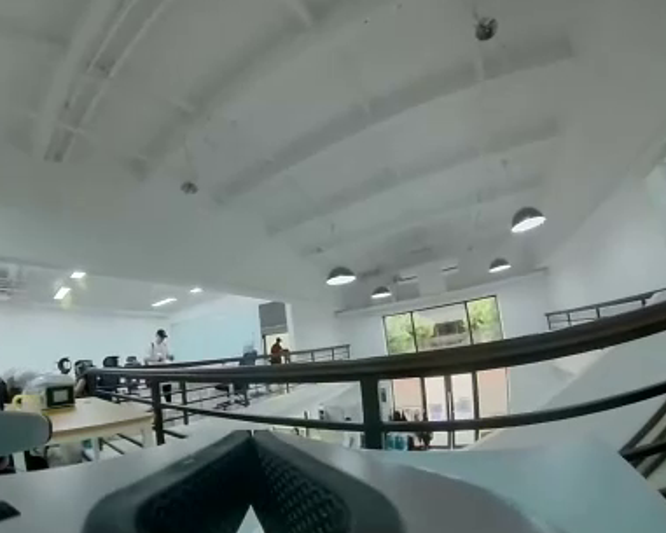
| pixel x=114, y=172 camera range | 276 centimetres |
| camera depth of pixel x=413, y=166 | 445 centimetres |
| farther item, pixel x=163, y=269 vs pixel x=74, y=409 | pixel x=163, y=269 |
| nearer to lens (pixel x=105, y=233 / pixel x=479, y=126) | pixel x=105, y=233 |
